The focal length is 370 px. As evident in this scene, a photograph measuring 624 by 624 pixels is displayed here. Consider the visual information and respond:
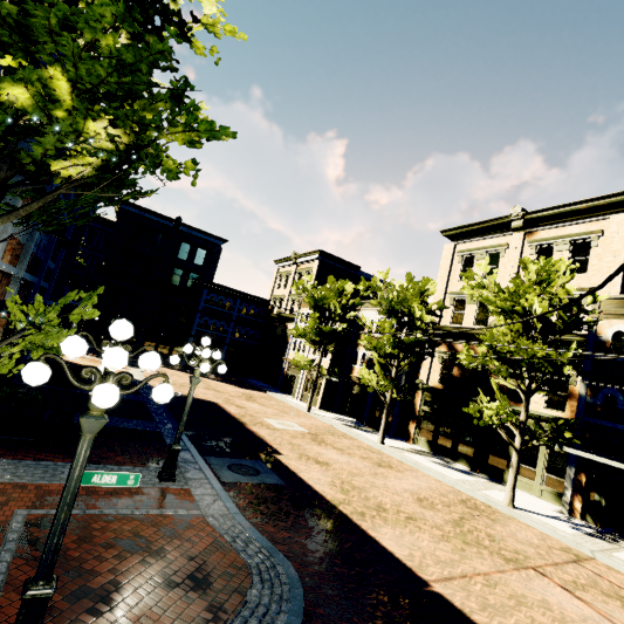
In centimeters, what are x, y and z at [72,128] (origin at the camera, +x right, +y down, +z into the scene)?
(-271, -208, 438)

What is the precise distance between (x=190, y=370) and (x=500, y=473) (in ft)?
96.7

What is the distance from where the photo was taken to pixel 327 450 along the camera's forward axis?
1767 cm

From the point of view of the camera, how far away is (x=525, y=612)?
746 centimetres

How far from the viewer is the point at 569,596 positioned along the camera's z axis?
28.2ft

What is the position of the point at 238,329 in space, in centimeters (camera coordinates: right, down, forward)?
(-874, 212, 4523)

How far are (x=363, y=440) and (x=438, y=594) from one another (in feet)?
48.4

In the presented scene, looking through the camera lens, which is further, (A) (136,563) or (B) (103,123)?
(A) (136,563)

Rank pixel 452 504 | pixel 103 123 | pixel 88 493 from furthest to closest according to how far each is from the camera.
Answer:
pixel 452 504
pixel 88 493
pixel 103 123

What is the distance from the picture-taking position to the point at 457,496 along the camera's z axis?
1487 centimetres

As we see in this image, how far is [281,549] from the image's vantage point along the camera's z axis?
776 centimetres

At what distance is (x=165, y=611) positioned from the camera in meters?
5.34

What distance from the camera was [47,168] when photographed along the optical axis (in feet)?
19.6

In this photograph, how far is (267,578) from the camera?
21.6 feet

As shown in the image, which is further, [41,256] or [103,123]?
[41,256]

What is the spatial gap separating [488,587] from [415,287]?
49.8ft

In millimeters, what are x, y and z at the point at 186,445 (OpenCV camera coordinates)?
(-4194, 4503, 12785)

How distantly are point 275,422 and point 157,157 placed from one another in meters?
18.6

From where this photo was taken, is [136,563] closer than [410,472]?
Yes

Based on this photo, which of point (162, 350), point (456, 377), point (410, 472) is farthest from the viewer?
point (162, 350)

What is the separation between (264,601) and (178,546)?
1.90 metres

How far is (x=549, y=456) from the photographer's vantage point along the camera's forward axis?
17359mm

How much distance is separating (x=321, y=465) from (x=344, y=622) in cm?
887
